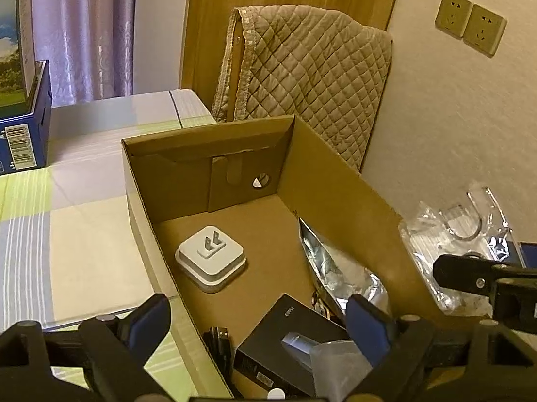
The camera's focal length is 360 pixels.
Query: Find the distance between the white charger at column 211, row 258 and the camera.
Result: Roughly 37.7cm from the viewpoint.
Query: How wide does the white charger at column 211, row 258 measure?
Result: It measures about 6.1cm.
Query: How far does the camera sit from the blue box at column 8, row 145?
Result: Close to 42.0cm.
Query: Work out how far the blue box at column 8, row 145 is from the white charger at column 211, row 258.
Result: Straight line: 34.0cm.
